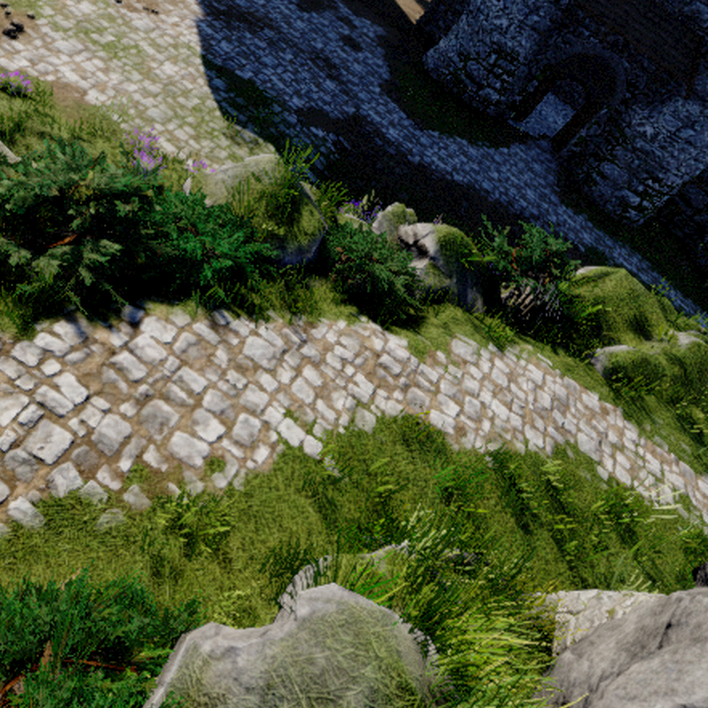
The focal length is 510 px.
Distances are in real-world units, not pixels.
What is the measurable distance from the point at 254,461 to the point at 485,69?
21.1 meters

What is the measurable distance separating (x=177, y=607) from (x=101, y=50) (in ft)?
42.8

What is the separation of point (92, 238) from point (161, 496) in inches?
124

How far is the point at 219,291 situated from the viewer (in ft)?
21.6

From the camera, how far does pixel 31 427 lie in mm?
4705

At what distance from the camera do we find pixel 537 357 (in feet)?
33.8

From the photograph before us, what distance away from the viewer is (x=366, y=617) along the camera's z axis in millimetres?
4046

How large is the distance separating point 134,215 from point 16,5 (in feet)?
32.4

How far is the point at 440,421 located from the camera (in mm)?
8030

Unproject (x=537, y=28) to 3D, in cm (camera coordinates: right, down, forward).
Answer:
(730, -1308, 1968)

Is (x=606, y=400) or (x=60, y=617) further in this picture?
(x=606, y=400)

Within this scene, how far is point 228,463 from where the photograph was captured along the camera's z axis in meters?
5.78

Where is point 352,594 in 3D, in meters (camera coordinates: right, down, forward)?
(-0.03, 1.80, 4.18)

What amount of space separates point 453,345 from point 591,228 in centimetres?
1493

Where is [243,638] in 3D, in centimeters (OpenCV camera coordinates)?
(-84, 207, 403)

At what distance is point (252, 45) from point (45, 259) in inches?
525

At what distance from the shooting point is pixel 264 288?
23.5 feet

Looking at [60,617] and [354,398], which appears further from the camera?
[354,398]

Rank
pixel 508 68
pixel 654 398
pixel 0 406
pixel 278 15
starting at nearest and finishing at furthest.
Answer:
pixel 0 406 < pixel 654 398 < pixel 278 15 < pixel 508 68

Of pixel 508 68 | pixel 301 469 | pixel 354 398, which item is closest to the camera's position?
pixel 301 469

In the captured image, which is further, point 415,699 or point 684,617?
point 684,617

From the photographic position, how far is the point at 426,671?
417cm

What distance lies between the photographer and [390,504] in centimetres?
625
